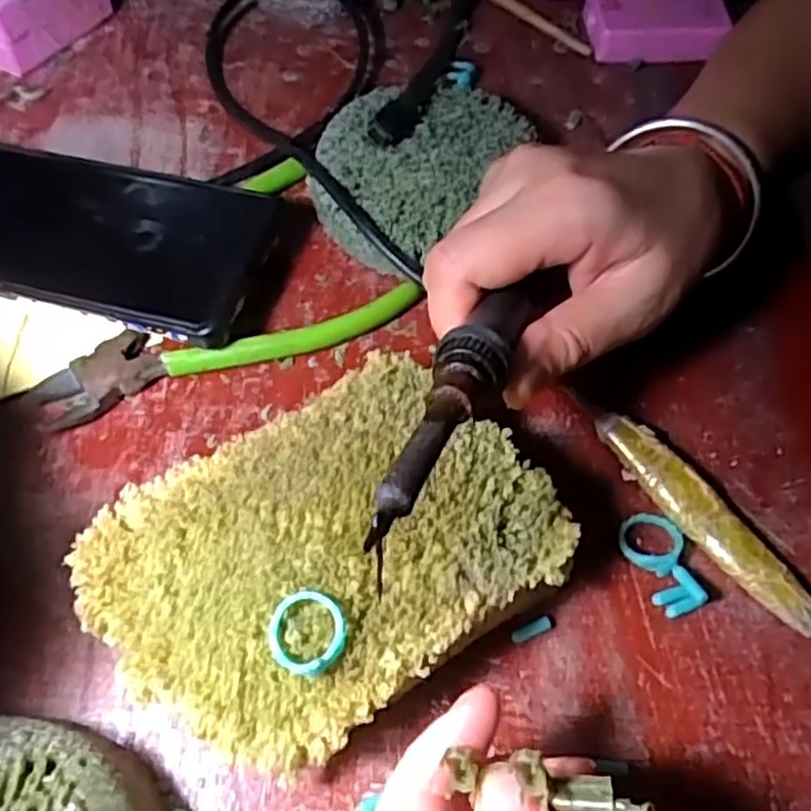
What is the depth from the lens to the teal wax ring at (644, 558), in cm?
26.0
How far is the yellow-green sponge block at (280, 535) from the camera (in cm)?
23.6
